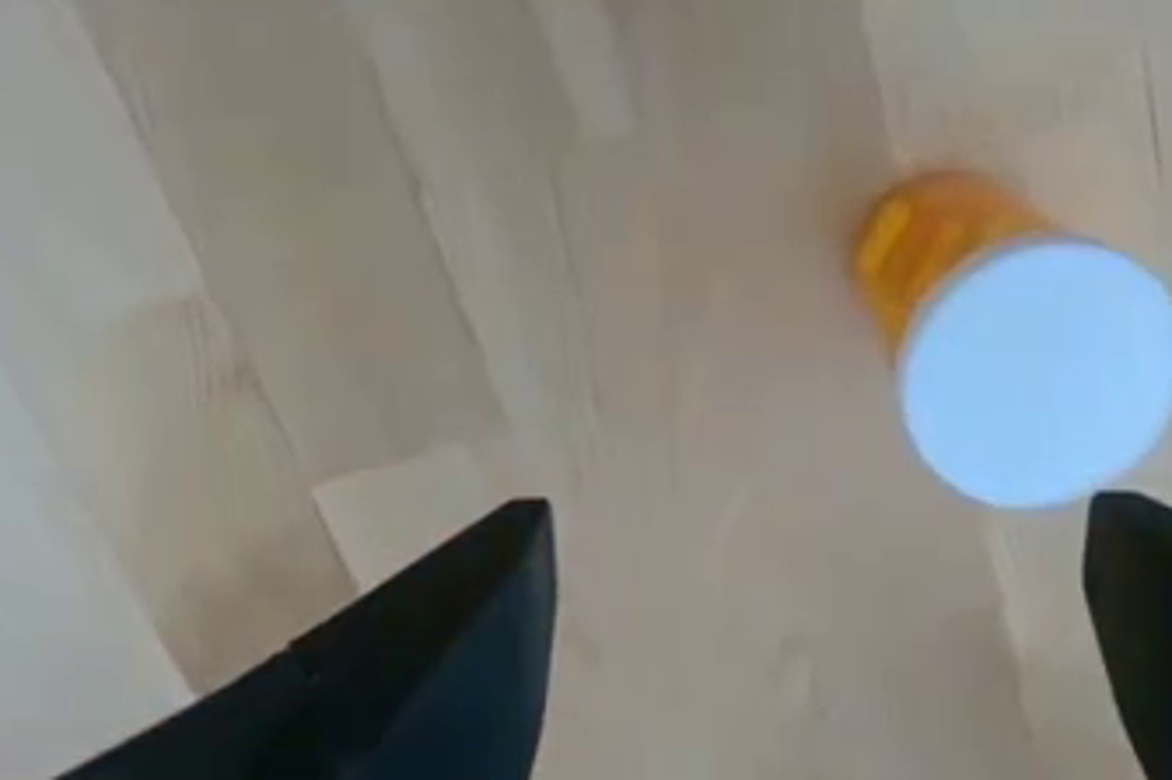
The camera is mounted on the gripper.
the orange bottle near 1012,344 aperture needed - 4.1cm
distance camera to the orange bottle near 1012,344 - 17.3cm
